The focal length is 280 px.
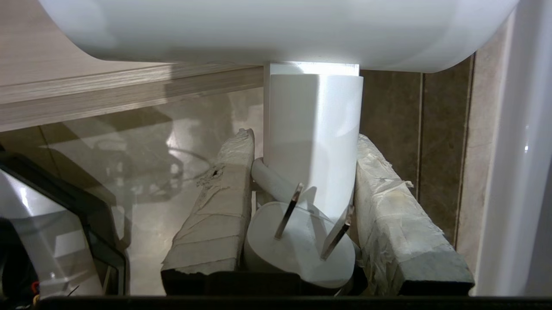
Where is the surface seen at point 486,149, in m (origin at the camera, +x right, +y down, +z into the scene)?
(0.246, -0.008, 0.325)

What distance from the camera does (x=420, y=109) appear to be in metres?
0.400

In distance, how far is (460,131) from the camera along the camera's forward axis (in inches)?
13.68

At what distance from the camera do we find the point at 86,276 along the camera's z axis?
0.516 metres

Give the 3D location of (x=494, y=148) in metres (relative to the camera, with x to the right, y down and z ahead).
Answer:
(0.251, -0.009, 0.318)

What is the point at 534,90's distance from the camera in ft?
0.926

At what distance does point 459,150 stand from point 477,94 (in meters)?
0.071

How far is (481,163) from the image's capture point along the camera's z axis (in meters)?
0.331

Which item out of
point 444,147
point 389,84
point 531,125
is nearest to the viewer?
point 531,125

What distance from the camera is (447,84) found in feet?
1.175

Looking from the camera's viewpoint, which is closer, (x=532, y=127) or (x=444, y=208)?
(x=532, y=127)

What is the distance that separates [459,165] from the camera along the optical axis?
1.158 feet

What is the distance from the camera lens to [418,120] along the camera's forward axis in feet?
1.334

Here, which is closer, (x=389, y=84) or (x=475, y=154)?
(x=475, y=154)

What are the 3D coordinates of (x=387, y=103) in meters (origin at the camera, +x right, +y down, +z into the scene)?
(0.182, -0.088, 0.464)

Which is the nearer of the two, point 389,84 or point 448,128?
point 448,128

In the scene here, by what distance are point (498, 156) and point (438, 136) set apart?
74mm

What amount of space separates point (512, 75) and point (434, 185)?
163 millimetres

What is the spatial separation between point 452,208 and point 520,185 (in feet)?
0.258

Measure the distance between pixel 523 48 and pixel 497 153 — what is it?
0.372 feet

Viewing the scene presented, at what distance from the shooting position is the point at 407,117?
0.425 meters

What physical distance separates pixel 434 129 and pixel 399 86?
0.302ft

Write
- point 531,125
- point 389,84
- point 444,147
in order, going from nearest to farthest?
point 531,125 < point 444,147 < point 389,84
